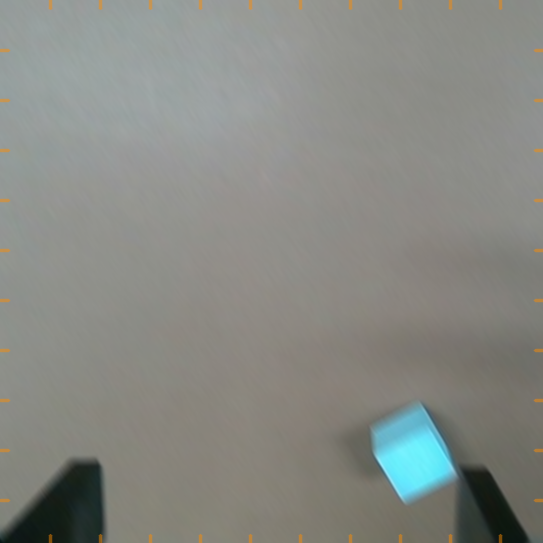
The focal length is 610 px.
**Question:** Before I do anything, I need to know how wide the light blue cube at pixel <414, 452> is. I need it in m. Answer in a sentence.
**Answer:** To fit around the light blue cube at pixel <414, 452>, the fingers should spread 0.067 m.

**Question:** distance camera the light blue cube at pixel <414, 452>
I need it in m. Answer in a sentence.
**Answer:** The z-distance from the camera to the light blue cube at pixel <414, 452> is 0.590 m.

